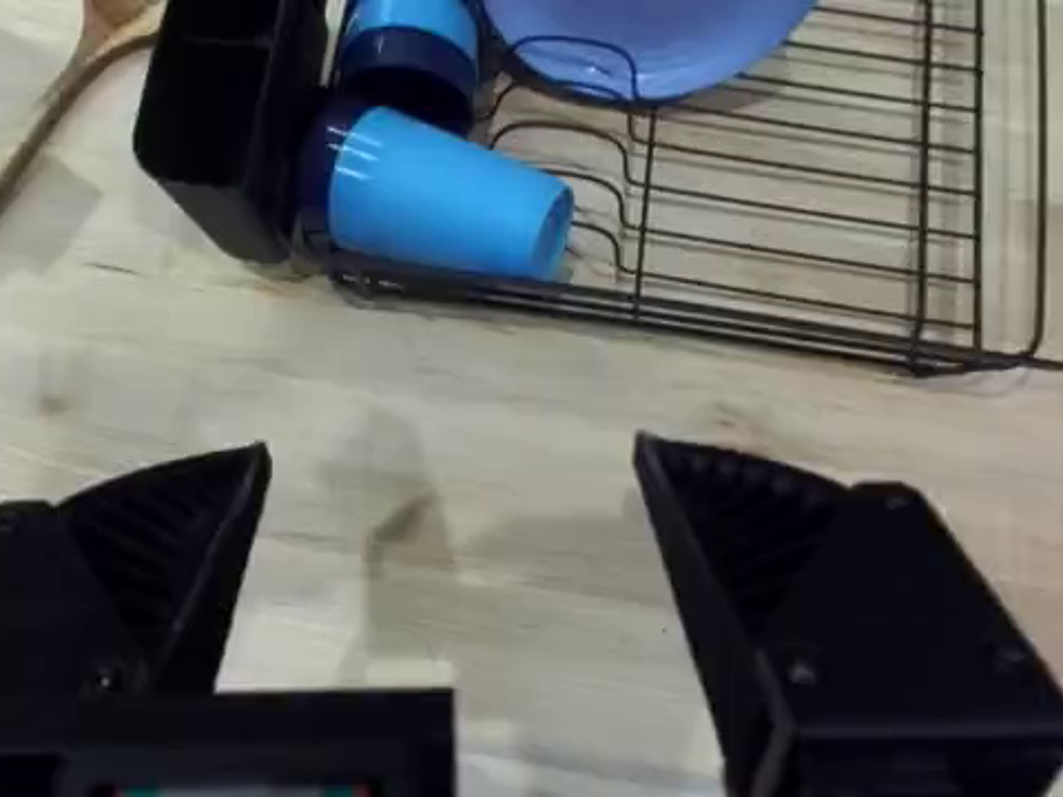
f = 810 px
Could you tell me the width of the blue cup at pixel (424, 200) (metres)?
0.062 m

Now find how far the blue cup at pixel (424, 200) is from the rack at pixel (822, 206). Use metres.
0.260 m

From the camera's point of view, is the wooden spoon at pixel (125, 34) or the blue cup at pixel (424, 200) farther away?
the wooden spoon

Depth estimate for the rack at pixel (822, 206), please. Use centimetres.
48.4 cm

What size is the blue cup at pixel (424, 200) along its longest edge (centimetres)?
13.0 cm

